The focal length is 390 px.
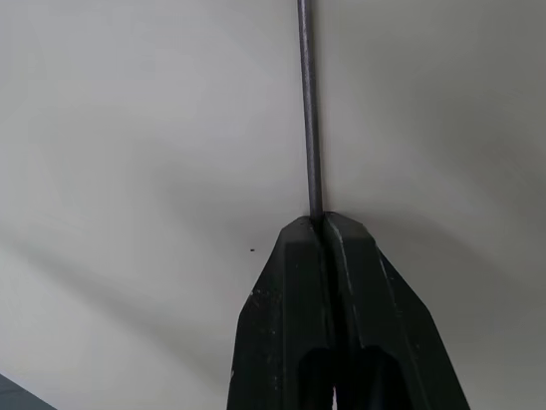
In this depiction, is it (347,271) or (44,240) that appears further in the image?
(44,240)

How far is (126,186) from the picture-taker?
0.339 feet

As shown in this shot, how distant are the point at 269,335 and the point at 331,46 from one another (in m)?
0.058

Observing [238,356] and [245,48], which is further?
[245,48]

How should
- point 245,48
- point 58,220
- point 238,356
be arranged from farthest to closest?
1. point 58,220
2. point 245,48
3. point 238,356

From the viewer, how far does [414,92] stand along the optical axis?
0.267ft

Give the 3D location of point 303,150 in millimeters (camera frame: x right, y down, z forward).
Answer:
(7, -13, 91)

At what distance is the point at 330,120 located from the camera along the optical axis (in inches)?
3.40

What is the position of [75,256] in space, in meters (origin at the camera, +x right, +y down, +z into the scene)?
(-0.058, 0.015, 0.116)

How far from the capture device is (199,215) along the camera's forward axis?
4.04 inches

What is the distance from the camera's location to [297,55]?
0.083 m

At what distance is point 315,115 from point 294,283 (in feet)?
0.126

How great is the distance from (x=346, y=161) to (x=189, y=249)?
48mm

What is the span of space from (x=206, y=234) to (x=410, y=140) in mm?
56

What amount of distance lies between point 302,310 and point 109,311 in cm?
8.1

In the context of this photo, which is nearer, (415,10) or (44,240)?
(415,10)

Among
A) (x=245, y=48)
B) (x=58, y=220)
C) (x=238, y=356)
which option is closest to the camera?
(x=238, y=356)

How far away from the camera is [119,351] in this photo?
12.6 cm

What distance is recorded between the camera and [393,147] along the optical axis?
8.7 cm

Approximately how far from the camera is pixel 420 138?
8.5 centimetres

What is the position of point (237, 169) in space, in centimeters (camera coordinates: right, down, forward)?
(-0.8, -0.9, 9.6)

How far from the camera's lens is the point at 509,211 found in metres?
0.089
